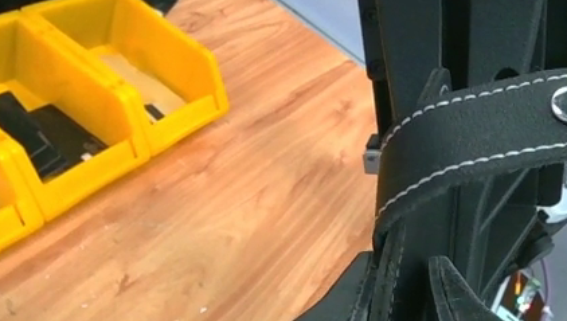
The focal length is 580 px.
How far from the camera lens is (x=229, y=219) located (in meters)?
0.626

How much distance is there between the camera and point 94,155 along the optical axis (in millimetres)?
616

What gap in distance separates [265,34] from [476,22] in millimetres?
723

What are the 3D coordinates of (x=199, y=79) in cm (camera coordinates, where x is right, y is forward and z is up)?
(-8.9, 68.5, 8.9)

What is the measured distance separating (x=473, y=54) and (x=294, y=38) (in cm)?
73.8

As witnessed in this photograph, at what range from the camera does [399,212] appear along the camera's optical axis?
0.114m

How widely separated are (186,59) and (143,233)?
0.208 metres

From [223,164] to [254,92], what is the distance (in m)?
0.141

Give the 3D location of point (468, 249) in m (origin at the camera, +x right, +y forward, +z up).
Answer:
(0.048, 0.146, -0.023)

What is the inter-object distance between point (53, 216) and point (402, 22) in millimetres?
443

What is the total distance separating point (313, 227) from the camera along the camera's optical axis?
655 mm

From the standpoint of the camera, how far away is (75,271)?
538 millimetres

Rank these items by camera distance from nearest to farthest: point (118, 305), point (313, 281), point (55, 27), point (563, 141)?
point (563, 141) → point (118, 305) → point (313, 281) → point (55, 27)

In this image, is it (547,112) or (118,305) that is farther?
(118,305)

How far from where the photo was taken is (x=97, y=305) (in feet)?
1.716

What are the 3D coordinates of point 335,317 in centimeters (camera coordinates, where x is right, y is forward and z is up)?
(0.9, 9.4, -2.6)

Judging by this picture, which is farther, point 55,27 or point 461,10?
point 55,27

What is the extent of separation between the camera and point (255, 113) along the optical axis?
74.8cm

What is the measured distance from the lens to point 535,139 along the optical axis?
0.335ft

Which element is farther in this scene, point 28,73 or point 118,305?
point 28,73

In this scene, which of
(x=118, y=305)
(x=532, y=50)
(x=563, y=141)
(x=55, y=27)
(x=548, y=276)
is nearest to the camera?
(x=563, y=141)

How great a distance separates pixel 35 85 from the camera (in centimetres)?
64.4

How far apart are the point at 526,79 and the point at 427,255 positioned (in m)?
0.048
